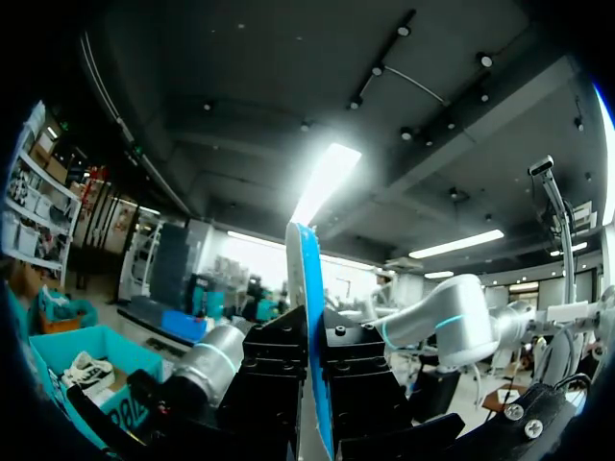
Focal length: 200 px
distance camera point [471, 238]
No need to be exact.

Estimated at 2.6 m.

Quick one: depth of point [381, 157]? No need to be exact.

Estimated at 2.1 m.

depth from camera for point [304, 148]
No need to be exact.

2.3 m, roughly.

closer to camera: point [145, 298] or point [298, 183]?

It looks like point [145, 298] is nearer.

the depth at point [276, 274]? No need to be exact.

4.6 m or so.

